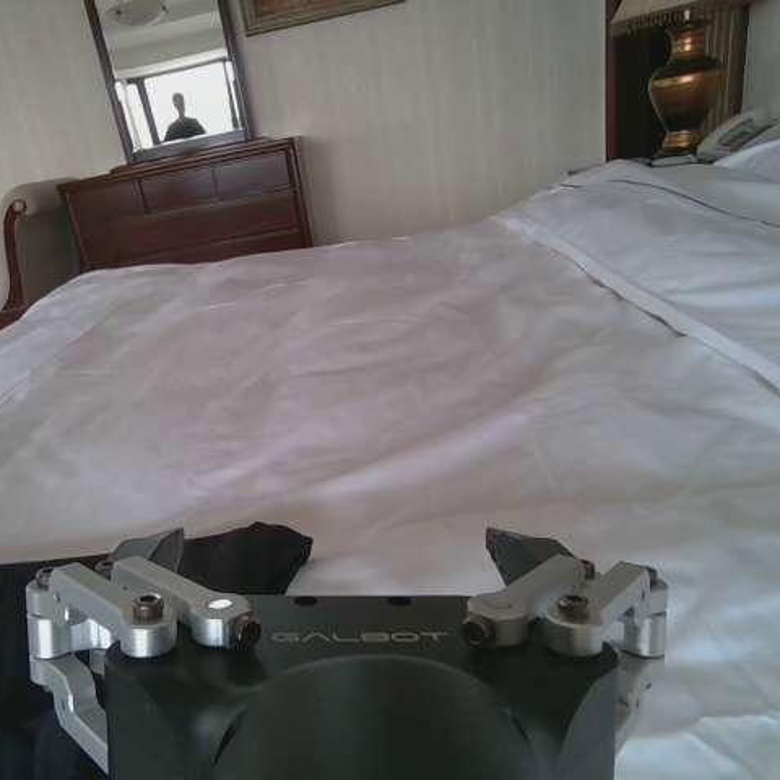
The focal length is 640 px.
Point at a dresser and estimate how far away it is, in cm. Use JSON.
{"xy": [228, 202], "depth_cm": 303.4}
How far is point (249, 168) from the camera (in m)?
2.969
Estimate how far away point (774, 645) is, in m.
0.307
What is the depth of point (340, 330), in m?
0.872
